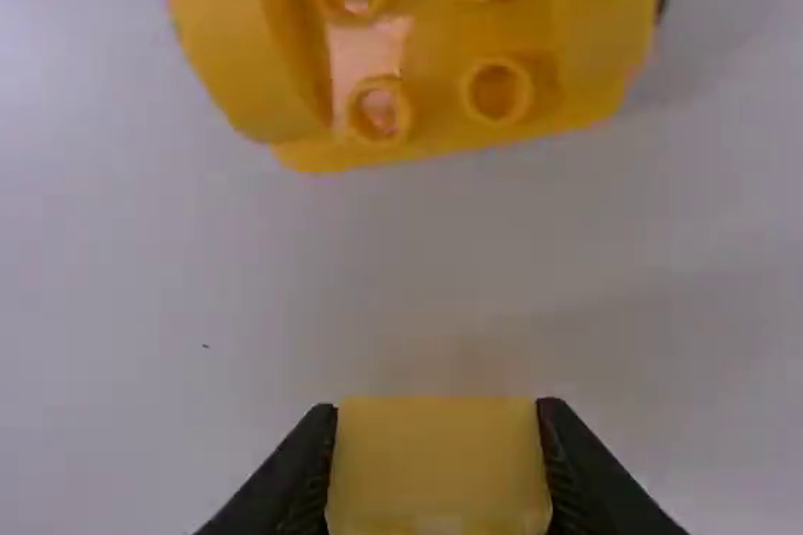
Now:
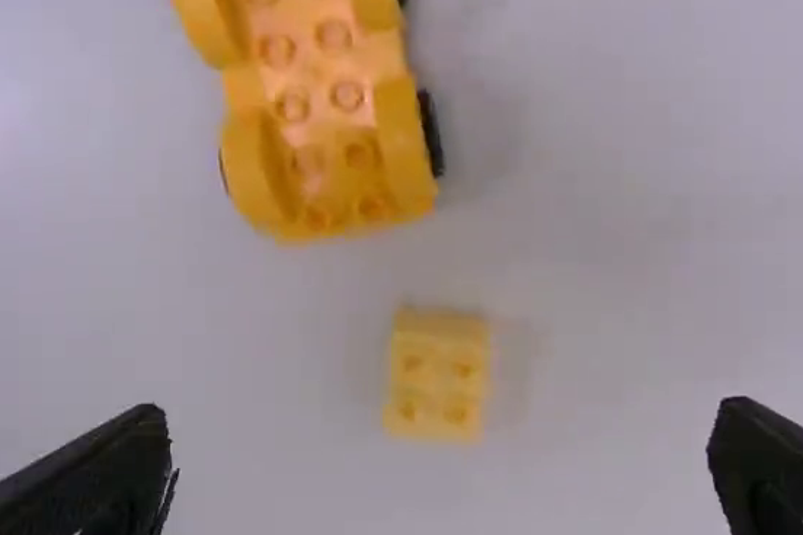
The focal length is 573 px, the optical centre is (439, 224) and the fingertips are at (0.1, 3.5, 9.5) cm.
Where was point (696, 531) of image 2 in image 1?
out of view
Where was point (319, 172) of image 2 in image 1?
[389, 12]
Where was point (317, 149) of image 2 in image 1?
out of view
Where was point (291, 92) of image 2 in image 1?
out of view
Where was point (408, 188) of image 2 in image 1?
[595, 38]
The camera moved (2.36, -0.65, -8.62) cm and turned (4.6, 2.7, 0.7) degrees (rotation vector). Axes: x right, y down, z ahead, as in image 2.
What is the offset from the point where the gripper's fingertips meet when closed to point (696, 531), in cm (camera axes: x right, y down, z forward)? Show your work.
In image 1: out of view, so can't triangulate
Estimated depth ≈ 22.3 cm
Right of the camera ≈ 10.1 cm
Down from the camera ≈ 12.1 cm
From the fingertips = (right, down, depth) - fingertips = (10.1, 12.1, 22.3) - (0.1, 3.5, 9.5) = (10.0, 8.6, 12.8) cm
If I closed now, would that point be between the fingertips? no
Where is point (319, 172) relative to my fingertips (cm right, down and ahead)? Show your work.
In image 1: (389, 12)
Lens distortion: small
Without the rotation = (389, 12) rotated by (-4.6, -2.7, -0.7) degrees = (361, 63)
Parallax in y = 63 - 172 = -109 px
Pixels from centre = 63 - 224 = -161 px
Depth = (focal length · move down - pixels from centre · move ahead) / parallax = (573 · (-0.65) - (-161) · (-8.62)) / (-109) = (-372.45 - 1387.82) / (-109) = -1760.27 / (-109) = 16.1 cm
Right of the camera = (x - centre x) · depth / focal length = (319 - 439) · 16.1 / 573 = -3.4 cm
Down from the camera = (y - centre y) · depth / focal length = (172 - 224) · 16.1 / 573 = -1.5 cm
From the fingertips = (right, down, depth) - fingertips = (-3.4, -1.5, 16.1) - (0.1, 3.5, 9.5) = (-3.5, -5.0, 6.6) cm
If I closed now, would that point be between the fingertips? no
